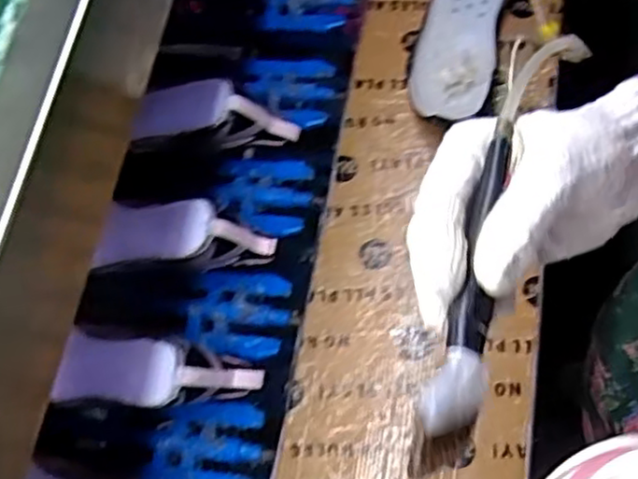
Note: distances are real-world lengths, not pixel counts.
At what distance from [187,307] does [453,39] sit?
0.410m

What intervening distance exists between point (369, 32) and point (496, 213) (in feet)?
1.810

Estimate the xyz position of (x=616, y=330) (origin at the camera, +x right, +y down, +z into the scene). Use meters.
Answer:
(0.297, 0.091, 0.665)

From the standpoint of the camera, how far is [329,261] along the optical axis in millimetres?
710

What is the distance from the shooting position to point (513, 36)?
2.445 ft

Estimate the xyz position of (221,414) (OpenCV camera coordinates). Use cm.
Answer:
(-9.6, 17.6, 71.4)

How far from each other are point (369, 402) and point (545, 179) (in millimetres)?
407

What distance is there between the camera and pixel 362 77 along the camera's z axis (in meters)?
0.778

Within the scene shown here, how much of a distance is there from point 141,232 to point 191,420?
7.77 inches

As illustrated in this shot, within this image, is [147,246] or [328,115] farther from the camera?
[328,115]

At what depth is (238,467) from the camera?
68.5 centimetres

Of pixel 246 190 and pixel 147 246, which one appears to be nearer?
pixel 147 246

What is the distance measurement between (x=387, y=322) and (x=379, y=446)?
0.118 metres

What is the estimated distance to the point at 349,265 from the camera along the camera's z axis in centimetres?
70.5

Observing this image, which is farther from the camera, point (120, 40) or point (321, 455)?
point (120, 40)

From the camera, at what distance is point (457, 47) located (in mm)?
744

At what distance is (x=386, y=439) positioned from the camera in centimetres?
63.1

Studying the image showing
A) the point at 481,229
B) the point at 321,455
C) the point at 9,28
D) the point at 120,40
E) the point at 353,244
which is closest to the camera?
the point at 481,229

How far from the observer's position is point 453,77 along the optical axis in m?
0.710

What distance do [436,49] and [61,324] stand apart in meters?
0.493

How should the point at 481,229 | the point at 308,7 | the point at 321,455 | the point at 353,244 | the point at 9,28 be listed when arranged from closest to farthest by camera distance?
the point at 481,229
the point at 9,28
the point at 321,455
the point at 353,244
the point at 308,7

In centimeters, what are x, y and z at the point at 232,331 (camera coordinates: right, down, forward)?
(-8.9, 9.6, 74.0)

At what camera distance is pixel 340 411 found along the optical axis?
0.651 meters
